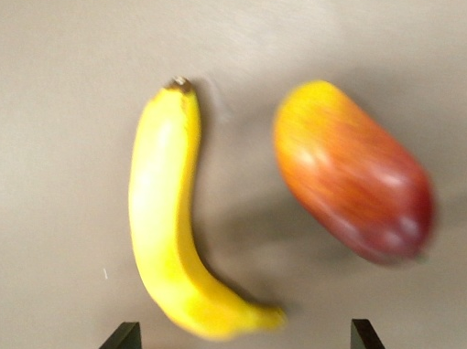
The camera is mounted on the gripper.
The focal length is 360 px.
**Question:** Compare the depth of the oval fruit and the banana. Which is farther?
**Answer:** banana

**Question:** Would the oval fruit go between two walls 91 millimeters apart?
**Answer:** yep

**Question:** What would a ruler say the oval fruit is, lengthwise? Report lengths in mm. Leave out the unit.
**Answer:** 112

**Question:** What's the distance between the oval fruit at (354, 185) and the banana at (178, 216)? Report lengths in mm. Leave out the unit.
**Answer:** 114

